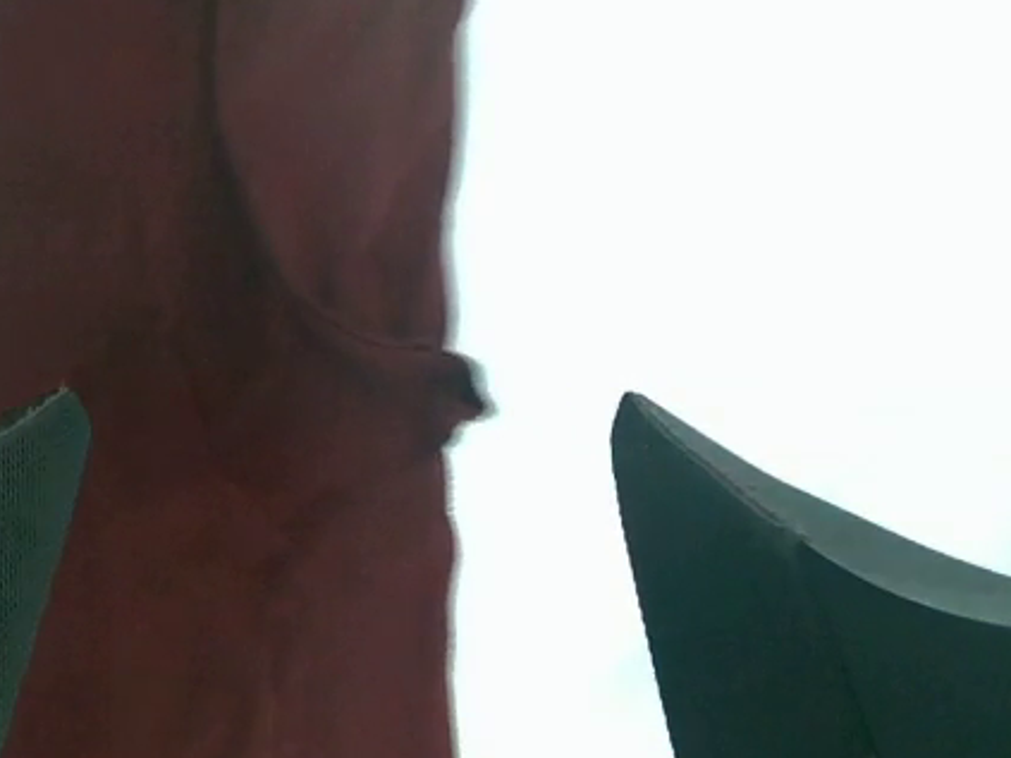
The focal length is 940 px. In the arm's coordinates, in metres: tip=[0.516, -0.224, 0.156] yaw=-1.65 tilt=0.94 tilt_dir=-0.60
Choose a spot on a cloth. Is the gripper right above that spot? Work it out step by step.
Cloth: pixel (120, 197)
Spot straight below the gripper: (94, 317)
Gap right in the picture ≈ 0.007 m
Gap up in the picture ≈ 0.033 m
Picture right, in the arm's axes = (cos(yaw), sin(yaw)) = (cos(-1.65), sin(-1.65)) = (-0.079, -0.997)
Picture up, in the arm's axes = (-sin(yaw), cos(yaw)) = (0.997, -0.079)
Move = gap right × picture right + gap up × picture up = 0.007 × (-0.079, -0.997) + 0.033 × (0.997, -0.079) = (0.032, -0.010) m
Goal = tip + move = (0.516, -0.224) + (0.032, -0.010) = (0.548, -0.234) m
Distance to move = √(0.032² + (-0.010)²) = 0.034 m
Lined up (within 0.02 m)? 0.034 ≥ 0.02, so no
